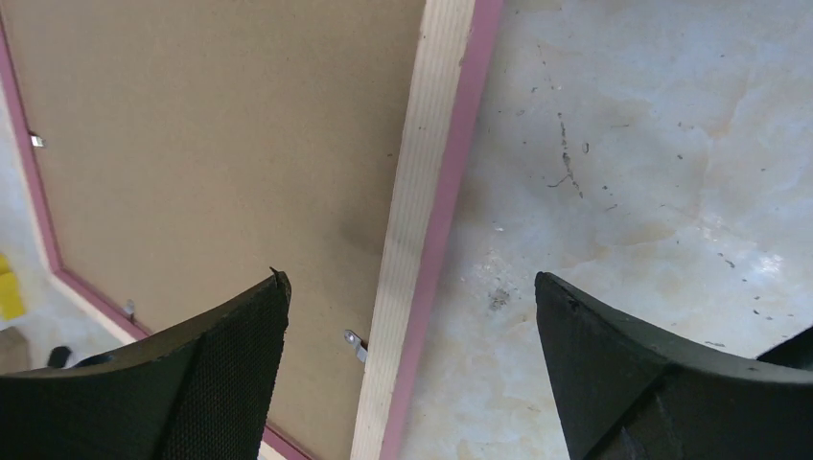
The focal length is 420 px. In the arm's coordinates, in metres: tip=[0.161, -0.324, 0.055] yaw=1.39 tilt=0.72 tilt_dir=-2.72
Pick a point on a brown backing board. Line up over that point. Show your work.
Brown backing board: pixel (216, 107)
Going straight down, the gripper lands at: (455, 248)
Error right in the image: about -0.140 m
Error up in the image: about 0.060 m
Image right, in the arm's axes = (cos(yaw), sin(yaw)) = (cos(1.39), sin(1.39)) = (0.180, 0.984)
Image up, in the arm's axes = (-sin(yaw), cos(yaw)) = (-0.984, 0.180)
Move = error right * image right + error up * image up = -0.140 * (0.180, 0.984) + 0.060 * (-0.984, 0.180) = (-0.084, -0.127) m
New position = tip + move = (0.161, -0.324) + (-0.084, -0.127) = (0.077, -0.451) m
Distance to move = sqrt((-0.084)^2 + (-0.127)^2) = 0.152 m
Lined up to begin with (within 0.02 m)? 0.152 >= 0.02, so no
